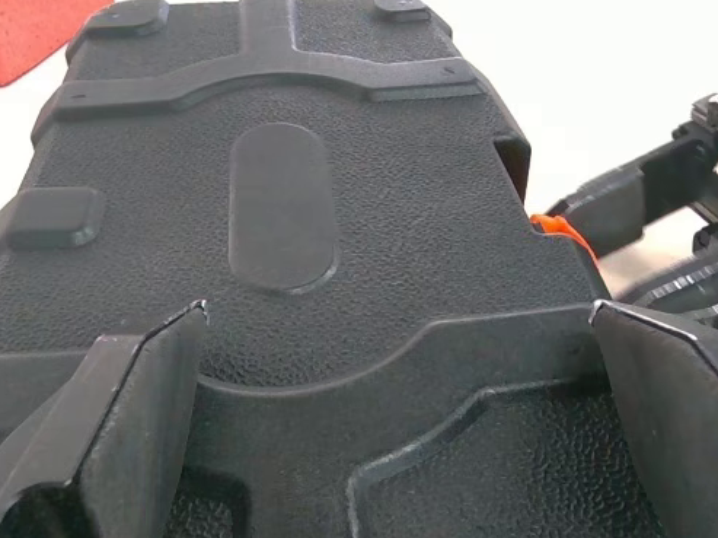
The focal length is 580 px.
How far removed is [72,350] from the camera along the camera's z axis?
10.0cm

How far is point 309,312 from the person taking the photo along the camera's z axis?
0.355ft

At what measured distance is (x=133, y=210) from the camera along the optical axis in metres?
0.125

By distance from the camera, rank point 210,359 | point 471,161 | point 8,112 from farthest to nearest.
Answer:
point 8,112 > point 471,161 > point 210,359

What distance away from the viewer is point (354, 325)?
0.107 meters

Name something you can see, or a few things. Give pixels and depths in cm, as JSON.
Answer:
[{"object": "black tool case", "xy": [284, 219], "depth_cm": 12.4}]

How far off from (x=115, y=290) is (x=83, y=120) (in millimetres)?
59

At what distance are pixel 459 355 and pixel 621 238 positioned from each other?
11.3 cm

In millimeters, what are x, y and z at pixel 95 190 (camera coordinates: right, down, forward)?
(-58, -17, 127)

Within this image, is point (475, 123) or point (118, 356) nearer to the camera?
point (118, 356)

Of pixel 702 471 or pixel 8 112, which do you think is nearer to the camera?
pixel 702 471

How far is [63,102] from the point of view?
0.475 ft

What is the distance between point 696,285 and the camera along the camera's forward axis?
0.143 meters

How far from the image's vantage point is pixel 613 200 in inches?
7.14

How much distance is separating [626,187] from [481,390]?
0.113m

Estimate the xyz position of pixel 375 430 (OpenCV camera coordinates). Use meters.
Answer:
(0.002, 0.026, 0.091)

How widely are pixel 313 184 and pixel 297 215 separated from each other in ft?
0.034

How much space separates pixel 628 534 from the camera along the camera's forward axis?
0.280ft
